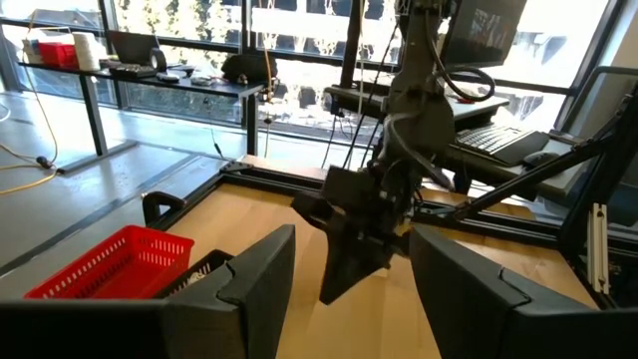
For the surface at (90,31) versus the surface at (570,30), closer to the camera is the surface at (570,30).
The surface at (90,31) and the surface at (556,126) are 4.73 m apart.
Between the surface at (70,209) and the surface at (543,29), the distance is 3.87 m.
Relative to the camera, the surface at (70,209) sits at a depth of 1.95 m.
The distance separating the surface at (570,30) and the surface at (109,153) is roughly 4.07 m.
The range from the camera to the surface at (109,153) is 2.69 m.
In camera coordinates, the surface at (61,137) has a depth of 2.84 m.
